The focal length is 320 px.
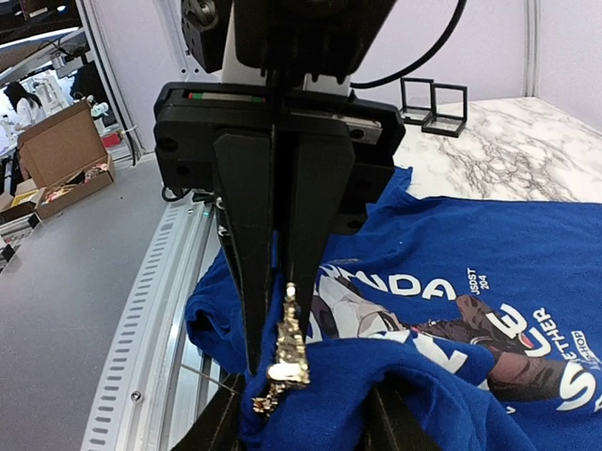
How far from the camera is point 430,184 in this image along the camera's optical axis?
394mm

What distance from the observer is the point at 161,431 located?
19.8 cm

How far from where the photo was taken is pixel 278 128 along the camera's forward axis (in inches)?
4.23

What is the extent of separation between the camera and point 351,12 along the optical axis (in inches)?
2.51

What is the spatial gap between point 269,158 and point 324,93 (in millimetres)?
44

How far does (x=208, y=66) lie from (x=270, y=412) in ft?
0.703

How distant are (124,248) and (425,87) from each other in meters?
0.625

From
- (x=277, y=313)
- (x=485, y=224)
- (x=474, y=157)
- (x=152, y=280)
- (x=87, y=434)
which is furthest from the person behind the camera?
(x=474, y=157)

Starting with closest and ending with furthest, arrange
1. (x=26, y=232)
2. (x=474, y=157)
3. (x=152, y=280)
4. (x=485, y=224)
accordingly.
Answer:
(x=485, y=224) < (x=152, y=280) < (x=474, y=157) < (x=26, y=232)

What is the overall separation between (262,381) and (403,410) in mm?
36

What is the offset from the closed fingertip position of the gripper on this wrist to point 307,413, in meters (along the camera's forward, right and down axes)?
(-0.025, 0.002, -0.007)

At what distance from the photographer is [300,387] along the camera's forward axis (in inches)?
2.87

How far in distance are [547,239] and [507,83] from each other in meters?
0.623

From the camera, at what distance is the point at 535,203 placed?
1.034 feet

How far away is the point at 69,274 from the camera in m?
0.389

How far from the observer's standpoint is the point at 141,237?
0.426 m

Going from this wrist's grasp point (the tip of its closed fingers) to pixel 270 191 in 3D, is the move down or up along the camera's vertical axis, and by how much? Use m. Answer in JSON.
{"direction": "up", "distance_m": 0.062}

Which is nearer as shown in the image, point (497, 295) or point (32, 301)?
point (497, 295)

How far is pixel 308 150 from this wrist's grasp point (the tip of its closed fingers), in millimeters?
77

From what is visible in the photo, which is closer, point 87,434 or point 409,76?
point 87,434

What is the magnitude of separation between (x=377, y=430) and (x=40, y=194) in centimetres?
84.5

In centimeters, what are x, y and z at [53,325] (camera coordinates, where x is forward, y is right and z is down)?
(30.9, -29.5, 12.5)

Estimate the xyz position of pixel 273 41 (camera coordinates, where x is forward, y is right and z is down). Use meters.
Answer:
(0.073, -0.005, -0.046)

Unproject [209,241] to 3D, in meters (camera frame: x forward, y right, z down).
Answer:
(0.384, -0.102, 0.022)

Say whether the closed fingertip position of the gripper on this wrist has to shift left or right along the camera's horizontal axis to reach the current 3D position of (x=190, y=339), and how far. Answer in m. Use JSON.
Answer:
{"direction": "left", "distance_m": 0.088}

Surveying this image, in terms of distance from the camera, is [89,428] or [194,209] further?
[194,209]

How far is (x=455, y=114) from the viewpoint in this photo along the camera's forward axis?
571 millimetres
